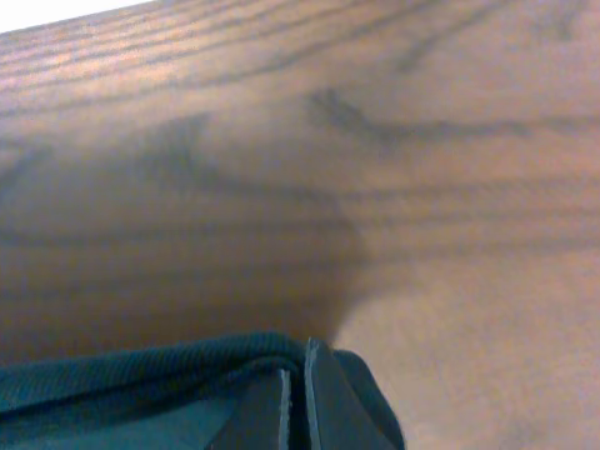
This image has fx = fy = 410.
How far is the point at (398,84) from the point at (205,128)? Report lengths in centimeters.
9.1 cm
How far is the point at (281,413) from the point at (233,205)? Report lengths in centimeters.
12.8 cm
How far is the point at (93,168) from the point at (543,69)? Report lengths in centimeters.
21.3 cm
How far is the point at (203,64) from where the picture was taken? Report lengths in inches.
7.5 in
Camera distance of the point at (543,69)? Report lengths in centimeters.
18.7 cm
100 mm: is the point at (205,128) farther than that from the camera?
yep
